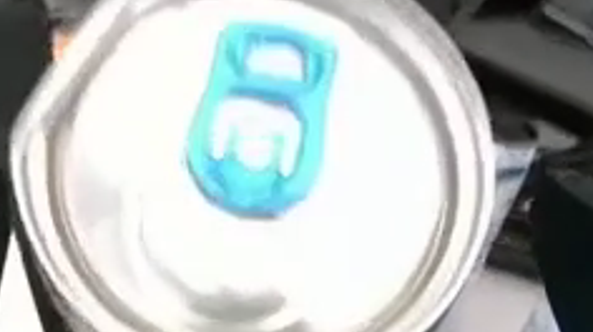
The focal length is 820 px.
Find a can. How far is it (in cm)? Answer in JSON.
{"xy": [260, 230], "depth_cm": 9.3}
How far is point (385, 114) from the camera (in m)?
0.098
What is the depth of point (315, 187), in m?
0.095
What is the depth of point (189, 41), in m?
0.101
